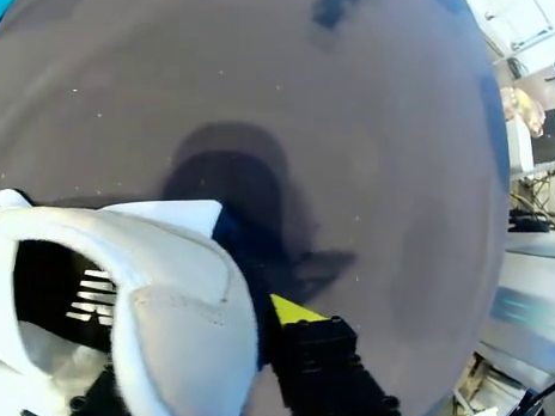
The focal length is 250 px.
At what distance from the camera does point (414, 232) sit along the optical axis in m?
0.173

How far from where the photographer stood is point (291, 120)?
151 millimetres

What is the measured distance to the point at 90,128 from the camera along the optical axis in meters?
0.122

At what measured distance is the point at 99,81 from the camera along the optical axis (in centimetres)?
12.3

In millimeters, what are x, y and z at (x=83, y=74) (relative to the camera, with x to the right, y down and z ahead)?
(-131, -95, 119)

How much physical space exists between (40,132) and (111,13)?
0.360 feet

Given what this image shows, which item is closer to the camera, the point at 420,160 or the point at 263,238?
the point at 263,238

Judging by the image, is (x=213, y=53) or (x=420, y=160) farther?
(x=420, y=160)

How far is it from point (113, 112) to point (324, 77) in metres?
0.144

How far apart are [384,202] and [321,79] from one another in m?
0.095

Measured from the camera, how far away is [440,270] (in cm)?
18.2

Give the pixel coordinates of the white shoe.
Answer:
(154, 304)

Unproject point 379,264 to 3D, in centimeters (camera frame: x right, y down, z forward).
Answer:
(7.3, 4.0, 16.5)

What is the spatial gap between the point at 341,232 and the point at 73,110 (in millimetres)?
197

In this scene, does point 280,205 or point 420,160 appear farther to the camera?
point 420,160

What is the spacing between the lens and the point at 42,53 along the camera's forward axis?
0.107 metres

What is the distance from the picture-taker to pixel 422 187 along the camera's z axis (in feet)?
0.576

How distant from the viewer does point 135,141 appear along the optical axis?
130 mm
